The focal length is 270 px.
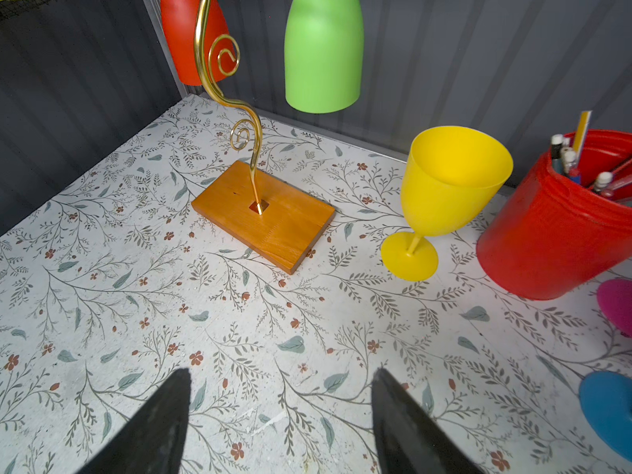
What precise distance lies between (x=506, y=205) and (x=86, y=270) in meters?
0.596

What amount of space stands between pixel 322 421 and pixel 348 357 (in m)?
0.069

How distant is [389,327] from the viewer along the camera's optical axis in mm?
345

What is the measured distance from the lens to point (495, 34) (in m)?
0.363

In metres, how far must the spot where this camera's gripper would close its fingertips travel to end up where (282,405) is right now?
0.239

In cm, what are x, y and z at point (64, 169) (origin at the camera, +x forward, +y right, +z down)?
(49.7, -53.8, -13.5)

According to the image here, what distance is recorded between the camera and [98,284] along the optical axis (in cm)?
36.7

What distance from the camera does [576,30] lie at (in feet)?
1.095

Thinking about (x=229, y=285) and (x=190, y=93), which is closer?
(x=229, y=285)

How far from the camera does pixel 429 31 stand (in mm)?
389

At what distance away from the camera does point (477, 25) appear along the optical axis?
364 millimetres

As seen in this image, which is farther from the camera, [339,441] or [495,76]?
[495,76]

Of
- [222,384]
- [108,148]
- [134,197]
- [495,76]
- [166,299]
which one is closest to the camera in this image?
[222,384]

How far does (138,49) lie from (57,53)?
0.163m

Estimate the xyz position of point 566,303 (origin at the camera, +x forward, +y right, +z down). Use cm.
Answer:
(36.5, 29.4, 7.4)

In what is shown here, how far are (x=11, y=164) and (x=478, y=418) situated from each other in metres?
0.796

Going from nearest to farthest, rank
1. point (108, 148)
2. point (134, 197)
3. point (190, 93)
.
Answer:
point (134, 197)
point (108, 148)
point (190, 93)

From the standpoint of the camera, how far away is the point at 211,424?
28.3cm

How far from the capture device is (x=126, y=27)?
0.506 meters

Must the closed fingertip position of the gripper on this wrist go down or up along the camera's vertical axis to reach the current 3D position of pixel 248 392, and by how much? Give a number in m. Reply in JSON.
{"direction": "down", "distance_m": 0.119}

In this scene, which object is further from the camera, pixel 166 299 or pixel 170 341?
pixel 166 299

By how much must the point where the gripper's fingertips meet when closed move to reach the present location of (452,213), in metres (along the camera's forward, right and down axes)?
(0.173, 0.138, -0.069)

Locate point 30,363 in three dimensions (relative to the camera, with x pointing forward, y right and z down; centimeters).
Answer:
(30.6, -37.9, 15.8)

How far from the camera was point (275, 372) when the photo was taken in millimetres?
314

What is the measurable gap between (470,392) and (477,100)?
0.370 metres

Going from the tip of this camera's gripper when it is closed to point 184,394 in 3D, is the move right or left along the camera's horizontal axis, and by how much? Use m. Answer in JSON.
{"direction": "left", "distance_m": 0.030}

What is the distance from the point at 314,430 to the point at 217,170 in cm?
42.2
